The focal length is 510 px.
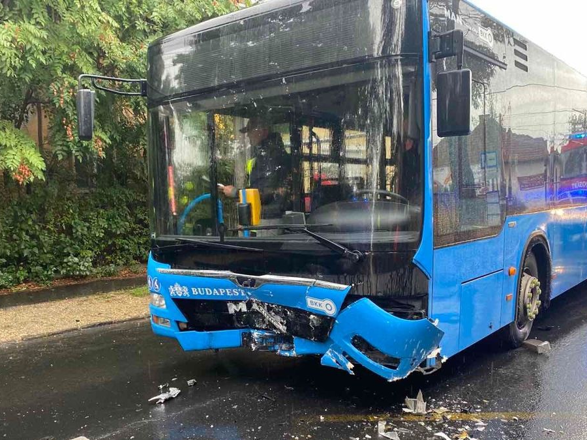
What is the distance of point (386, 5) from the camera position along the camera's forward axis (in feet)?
11.5

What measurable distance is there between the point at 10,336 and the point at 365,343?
5165 mm

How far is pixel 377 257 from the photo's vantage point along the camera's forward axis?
3.55m

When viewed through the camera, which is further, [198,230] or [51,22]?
[51,22]

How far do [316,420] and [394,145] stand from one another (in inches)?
84.9

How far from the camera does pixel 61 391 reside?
15.7ft

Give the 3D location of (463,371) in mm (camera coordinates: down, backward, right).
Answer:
(1470, -5013, 1642)

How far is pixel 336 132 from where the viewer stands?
3.73m

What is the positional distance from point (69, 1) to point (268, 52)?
5.14 metres

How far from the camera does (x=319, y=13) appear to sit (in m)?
3.75

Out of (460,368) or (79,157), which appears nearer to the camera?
(460,368)

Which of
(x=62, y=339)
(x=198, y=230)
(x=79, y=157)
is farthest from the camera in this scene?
(x=79, y=157)

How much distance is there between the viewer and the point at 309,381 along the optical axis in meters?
4.79

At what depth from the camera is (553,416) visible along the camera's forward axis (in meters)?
4.02

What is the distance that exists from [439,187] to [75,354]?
463 centimetres

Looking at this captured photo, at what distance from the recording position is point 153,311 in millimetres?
4749

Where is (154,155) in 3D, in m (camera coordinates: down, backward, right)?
(-0.60, -4.74, -1.29)

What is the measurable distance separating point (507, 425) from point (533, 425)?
188 millimetres

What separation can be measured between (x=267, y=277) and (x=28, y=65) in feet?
18.1

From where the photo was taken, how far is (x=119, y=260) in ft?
36.5

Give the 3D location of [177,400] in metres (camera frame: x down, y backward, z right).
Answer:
(1.56, -4.42, -1.00)

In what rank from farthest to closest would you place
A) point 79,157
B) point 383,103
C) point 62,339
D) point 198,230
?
point 79,157 > point 62,339 > point 198,230 > point 383,103

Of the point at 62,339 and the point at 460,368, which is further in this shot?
the point at 62,339
